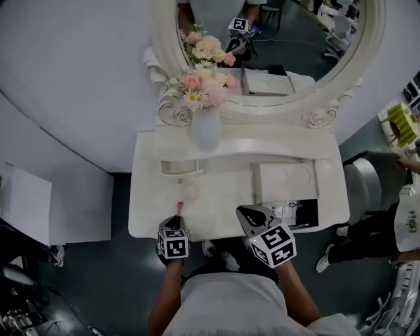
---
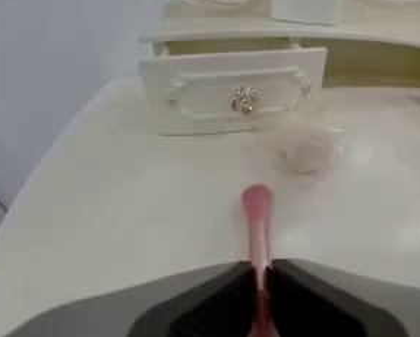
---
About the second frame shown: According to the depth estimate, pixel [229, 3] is 27.2 centimeters from the camera.
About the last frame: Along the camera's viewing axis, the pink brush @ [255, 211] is 13.5 centimeters out.
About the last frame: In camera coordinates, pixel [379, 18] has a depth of 26.2 centimeters.
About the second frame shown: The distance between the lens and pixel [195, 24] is 23.7 centimeters.
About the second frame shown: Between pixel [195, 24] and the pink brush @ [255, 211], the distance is 23.1 centimeters.
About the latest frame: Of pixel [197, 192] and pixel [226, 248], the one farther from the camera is pixel [197, 192].
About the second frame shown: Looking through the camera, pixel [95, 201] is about 16.7 centimeters away.
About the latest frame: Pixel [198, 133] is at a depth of 21.2 centimeters.
